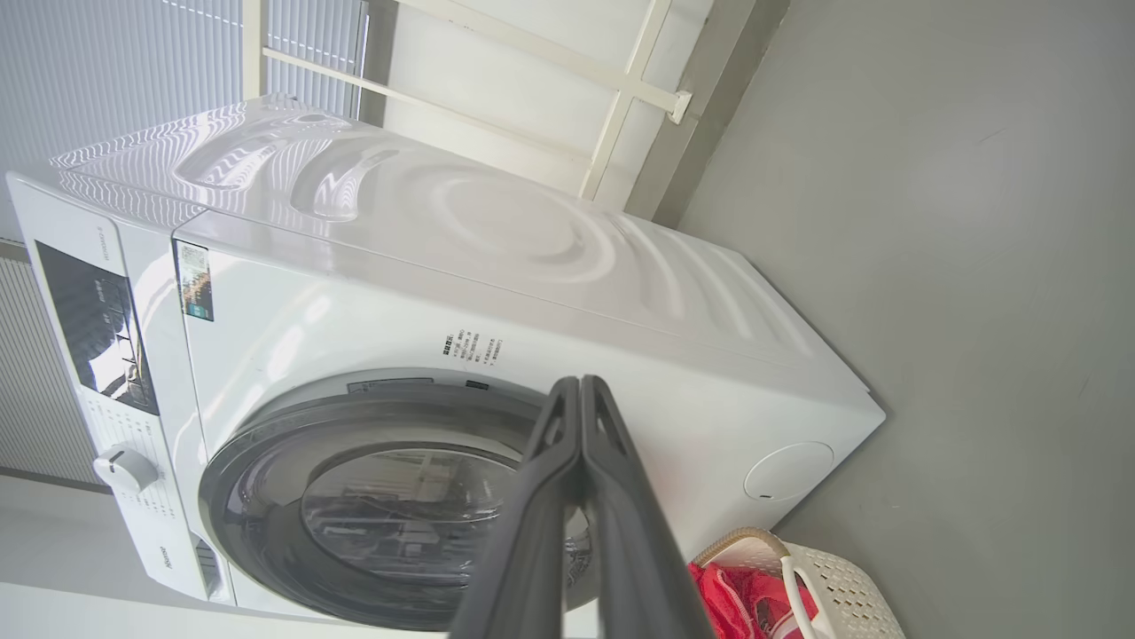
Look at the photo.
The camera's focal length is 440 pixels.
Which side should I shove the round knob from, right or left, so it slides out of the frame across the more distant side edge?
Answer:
left
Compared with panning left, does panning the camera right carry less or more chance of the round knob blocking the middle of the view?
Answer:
less
